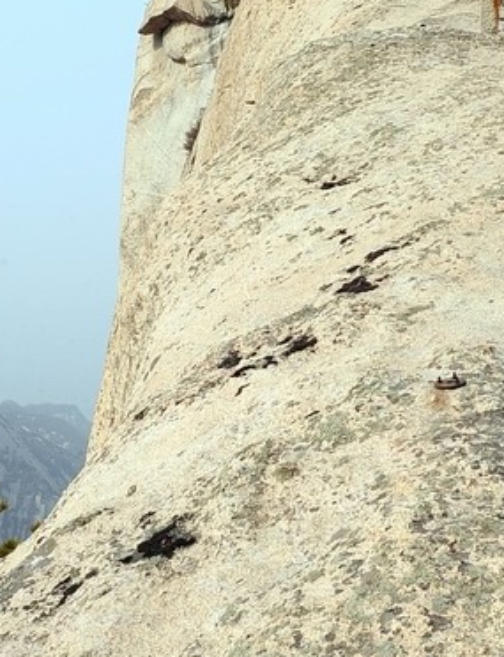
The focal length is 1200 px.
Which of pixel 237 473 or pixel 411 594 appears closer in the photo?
pixel 411 594

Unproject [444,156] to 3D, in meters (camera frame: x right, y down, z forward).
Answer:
(1.47, -1.30, 9.03)

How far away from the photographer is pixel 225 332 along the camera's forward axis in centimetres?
741

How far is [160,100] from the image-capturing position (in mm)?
36351

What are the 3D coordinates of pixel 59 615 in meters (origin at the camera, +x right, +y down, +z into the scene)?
(-0.75, 1.11, 4.80)

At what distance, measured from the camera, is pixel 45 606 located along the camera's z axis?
4.91 m

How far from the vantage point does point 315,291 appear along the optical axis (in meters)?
7.35

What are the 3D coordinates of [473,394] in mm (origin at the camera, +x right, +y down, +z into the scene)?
(994, 293, 5388)

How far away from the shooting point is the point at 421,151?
9.29 m

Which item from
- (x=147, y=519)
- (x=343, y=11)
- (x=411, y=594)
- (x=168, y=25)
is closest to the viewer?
(x=411, y=594)

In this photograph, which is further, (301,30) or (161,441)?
(301,30)

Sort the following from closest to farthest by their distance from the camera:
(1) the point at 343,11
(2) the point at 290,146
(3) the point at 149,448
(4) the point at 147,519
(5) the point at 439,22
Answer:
(4) the point at 147,519 < (3) the point at 149,448 < (2) the point at 290,146 < (5) the point at 439,22 < (1) the point at 343,11

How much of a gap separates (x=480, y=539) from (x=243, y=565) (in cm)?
96

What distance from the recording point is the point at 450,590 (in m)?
4.05

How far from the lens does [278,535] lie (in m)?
4.84

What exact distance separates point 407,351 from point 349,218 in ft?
8.51

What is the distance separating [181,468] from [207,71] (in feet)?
98.5

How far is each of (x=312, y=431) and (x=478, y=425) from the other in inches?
31.3

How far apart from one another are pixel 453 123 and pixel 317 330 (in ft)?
12.1

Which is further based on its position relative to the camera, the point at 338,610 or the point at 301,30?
the point at 301,30

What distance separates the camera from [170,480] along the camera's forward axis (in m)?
5.63

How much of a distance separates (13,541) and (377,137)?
11882 mm

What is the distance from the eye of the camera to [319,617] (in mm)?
4139
